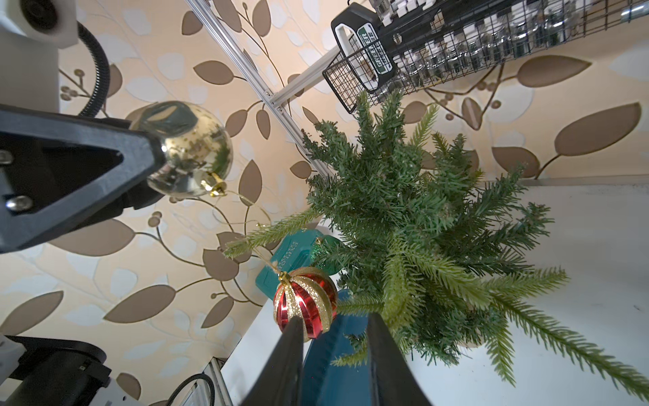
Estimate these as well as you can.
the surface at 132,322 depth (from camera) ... 629 mm.
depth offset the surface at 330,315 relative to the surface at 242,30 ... -459 mm.
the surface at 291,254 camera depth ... 781 mm.
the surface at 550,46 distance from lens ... 230 mm.
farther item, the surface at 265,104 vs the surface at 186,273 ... The surface at 265,104.
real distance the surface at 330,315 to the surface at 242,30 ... 810 mm.
